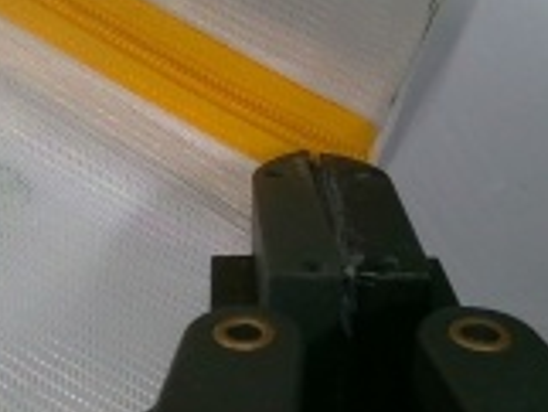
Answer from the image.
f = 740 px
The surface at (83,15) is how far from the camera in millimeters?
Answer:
Approximately 121 millimetres.
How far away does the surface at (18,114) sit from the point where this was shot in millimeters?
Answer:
Approximately 110 millimetres.
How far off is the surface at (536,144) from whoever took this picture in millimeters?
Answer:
Approximately 134 millimetres.
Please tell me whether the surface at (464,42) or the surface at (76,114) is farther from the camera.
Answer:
The surface at (464,42).
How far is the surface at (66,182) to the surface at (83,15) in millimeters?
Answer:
Approximately 31 millimetres.
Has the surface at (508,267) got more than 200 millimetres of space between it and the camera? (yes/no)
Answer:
No.
